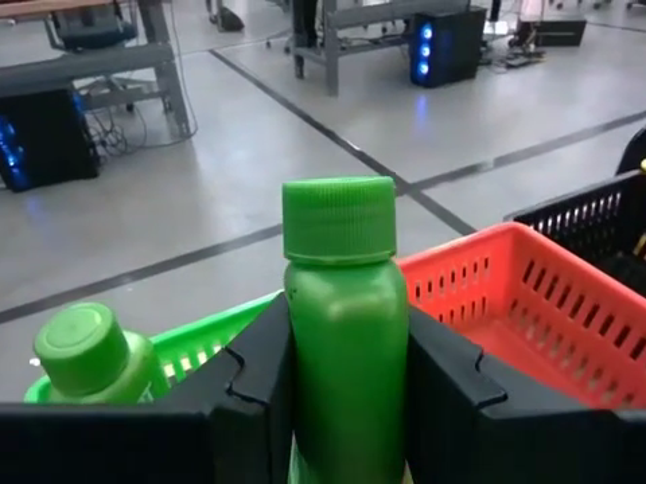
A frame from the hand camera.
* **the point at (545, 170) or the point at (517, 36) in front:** The point at (545, 170)
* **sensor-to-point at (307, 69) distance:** 12.8 feet
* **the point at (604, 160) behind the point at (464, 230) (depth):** 1.5 feet
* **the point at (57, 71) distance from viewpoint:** 6.8 feet
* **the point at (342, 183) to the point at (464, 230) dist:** 6.0 feet
